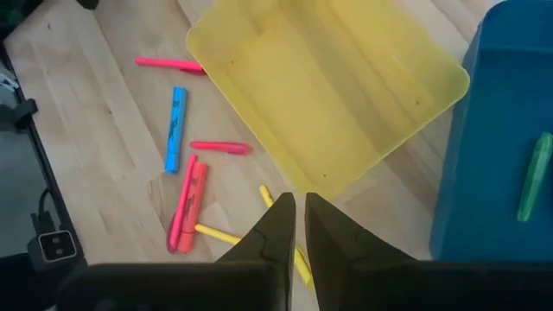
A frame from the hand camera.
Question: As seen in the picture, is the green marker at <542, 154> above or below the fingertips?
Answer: above

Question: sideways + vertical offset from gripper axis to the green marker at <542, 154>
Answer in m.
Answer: right 0.247 and down 0.035

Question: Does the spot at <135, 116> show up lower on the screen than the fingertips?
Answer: no

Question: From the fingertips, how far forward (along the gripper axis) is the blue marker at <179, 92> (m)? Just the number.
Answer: 0.296

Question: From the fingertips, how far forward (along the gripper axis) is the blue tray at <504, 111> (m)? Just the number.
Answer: 0.190

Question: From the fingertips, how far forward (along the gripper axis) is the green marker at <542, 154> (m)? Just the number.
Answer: 0.154

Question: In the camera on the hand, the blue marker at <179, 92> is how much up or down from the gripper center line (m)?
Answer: up 0.004

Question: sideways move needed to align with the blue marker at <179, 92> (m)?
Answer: left 0.142

